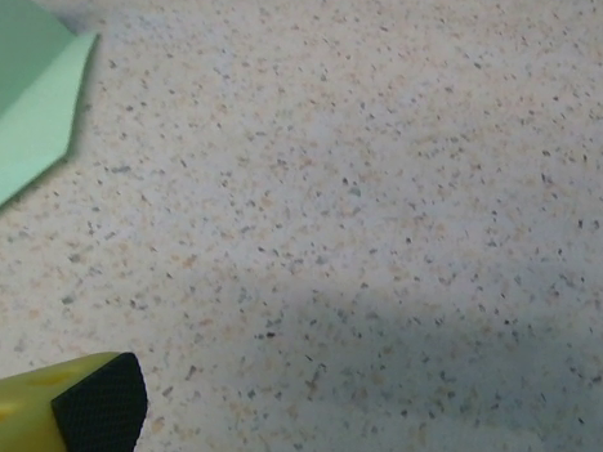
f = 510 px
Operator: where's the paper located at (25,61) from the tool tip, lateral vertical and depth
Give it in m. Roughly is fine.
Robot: You'd move 0.18 m to the left, 0.02 m up and 0.18 m forward.
